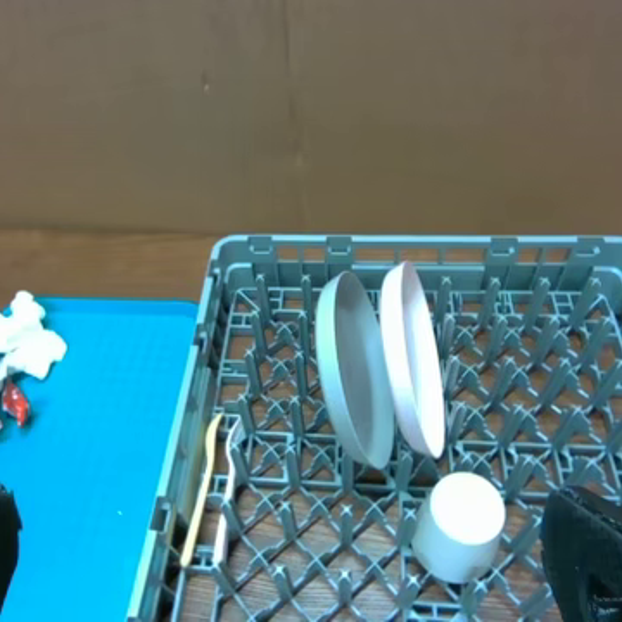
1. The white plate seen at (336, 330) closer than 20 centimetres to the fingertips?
no
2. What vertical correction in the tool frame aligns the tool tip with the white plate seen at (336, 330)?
down by 13.9 centimetres
